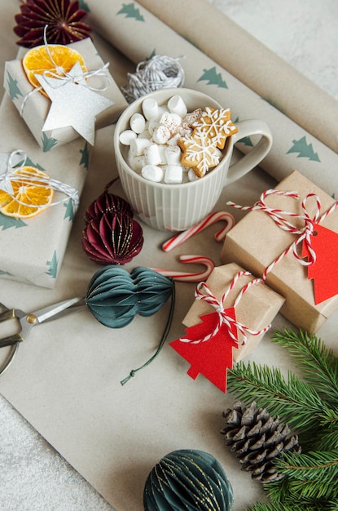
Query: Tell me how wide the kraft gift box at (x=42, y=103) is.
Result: Approximately 8.7 centimeters.
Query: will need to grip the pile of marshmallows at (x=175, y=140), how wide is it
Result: Approximately 9.1 centimeters.
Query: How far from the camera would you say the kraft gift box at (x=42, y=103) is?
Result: Approximately 67.1 centimeters.
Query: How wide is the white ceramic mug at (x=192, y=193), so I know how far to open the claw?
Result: Approximately 12.5 centimeters.
